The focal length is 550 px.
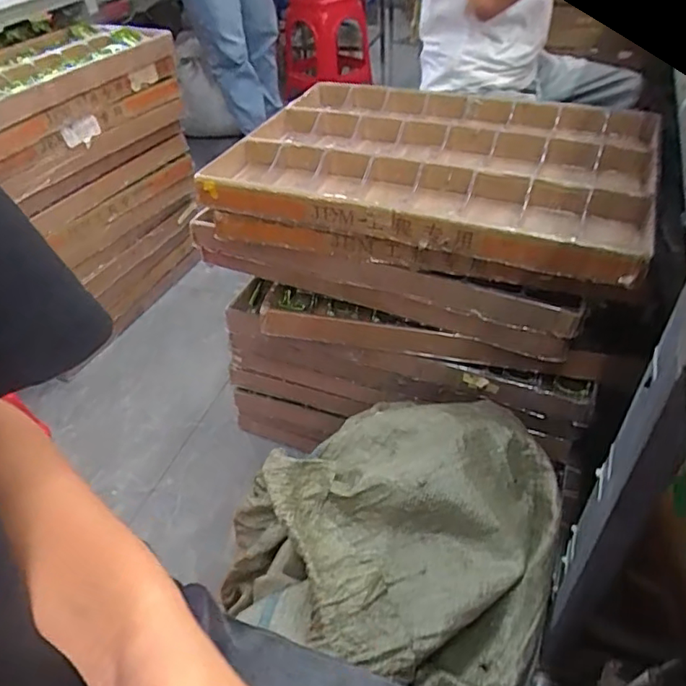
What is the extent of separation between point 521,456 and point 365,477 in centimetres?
21.5

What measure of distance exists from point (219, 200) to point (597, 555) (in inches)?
26.99

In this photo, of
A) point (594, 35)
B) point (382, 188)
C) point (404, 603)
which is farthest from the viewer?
point (594, 35)

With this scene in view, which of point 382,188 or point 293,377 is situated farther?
point 293,377

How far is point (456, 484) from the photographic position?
68.6cm

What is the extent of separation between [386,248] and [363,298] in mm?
122

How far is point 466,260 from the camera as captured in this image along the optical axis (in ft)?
2.448

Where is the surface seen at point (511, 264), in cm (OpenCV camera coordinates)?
(21.9, -10.2, 71.7)

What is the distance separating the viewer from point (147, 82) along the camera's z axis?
4.353 ft

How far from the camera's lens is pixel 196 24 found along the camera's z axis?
1831 millimetres

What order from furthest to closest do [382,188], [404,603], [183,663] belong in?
[382,188], [404,603], [183,663]

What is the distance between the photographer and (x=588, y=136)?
38.48 inches

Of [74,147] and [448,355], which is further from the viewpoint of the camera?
[74,147]

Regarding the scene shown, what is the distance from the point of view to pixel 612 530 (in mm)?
469

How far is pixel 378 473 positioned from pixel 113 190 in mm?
1046

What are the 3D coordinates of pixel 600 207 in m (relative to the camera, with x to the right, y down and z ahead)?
(0.363, -0.191, 0.778)

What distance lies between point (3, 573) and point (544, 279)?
2.222 feet

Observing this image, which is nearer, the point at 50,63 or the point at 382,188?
the point at 382,188

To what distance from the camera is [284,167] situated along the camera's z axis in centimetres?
94.8

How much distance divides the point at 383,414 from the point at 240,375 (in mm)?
423

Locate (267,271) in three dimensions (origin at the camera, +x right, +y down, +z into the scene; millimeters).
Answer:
(-129, -122, 943)

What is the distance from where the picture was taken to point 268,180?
821 millimetres

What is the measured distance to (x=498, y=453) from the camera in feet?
2.400
